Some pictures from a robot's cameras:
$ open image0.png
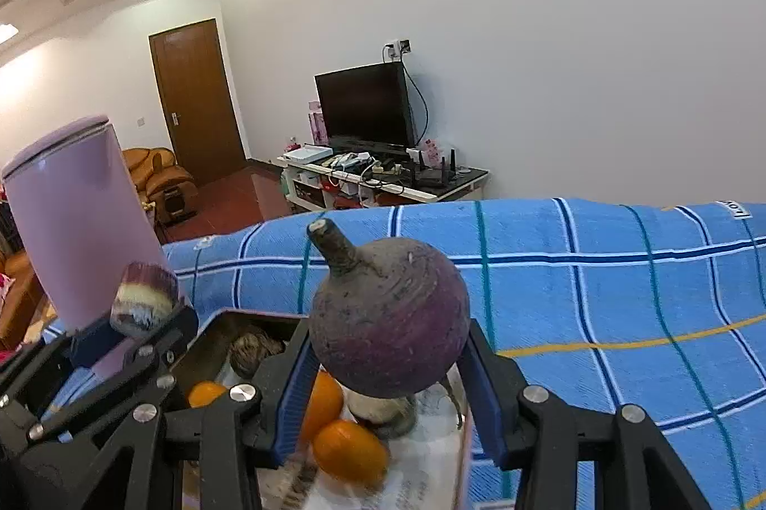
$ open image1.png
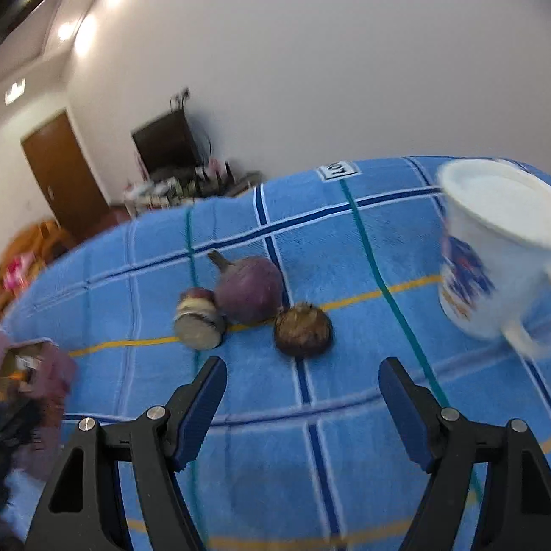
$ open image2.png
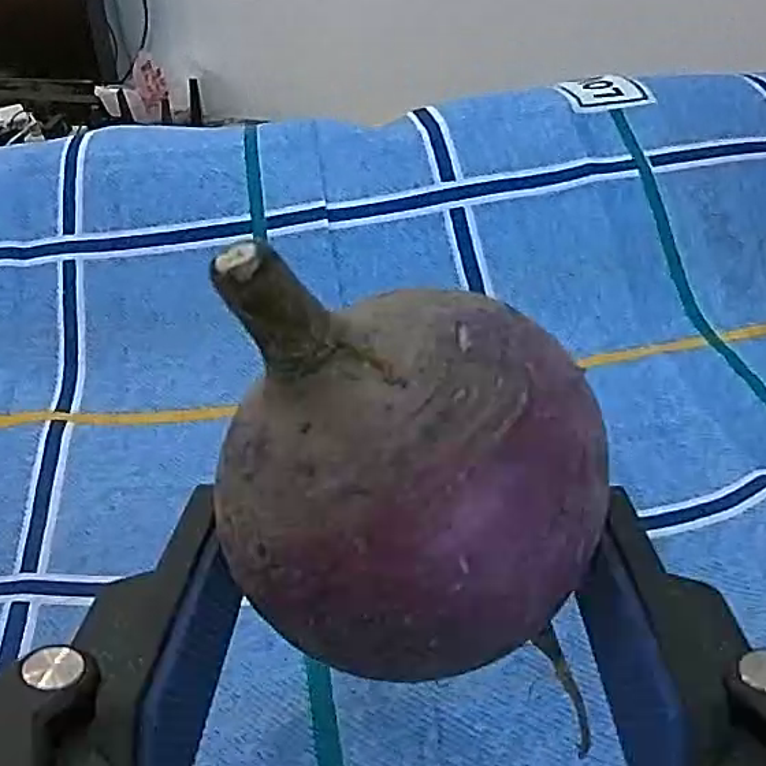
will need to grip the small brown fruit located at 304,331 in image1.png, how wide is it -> 0.039m
